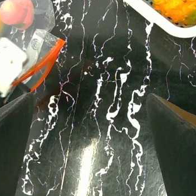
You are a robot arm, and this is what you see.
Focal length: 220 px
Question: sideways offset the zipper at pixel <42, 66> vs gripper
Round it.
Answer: 9 cm to the left

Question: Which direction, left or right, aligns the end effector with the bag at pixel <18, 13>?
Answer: Left

